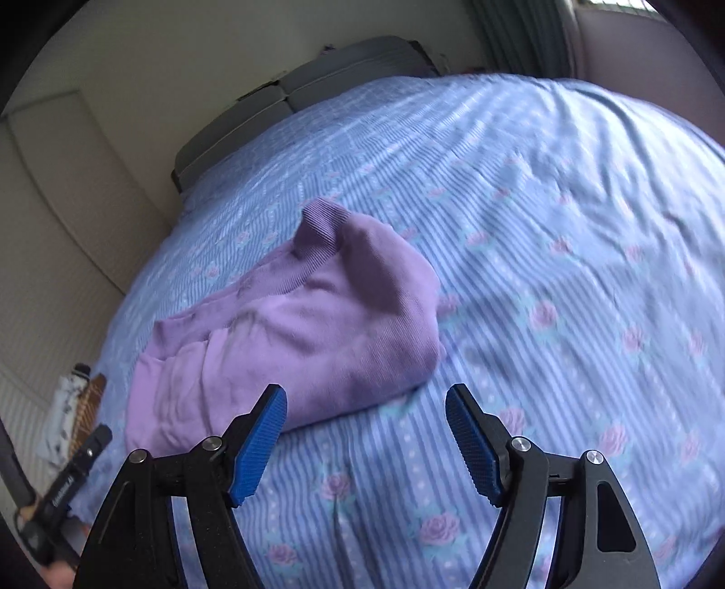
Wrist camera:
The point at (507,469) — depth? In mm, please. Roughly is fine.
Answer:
~61 millimeters
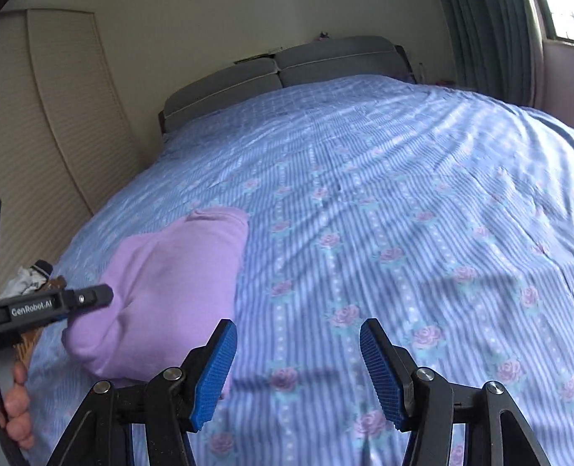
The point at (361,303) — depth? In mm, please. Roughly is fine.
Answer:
~185 millimeters
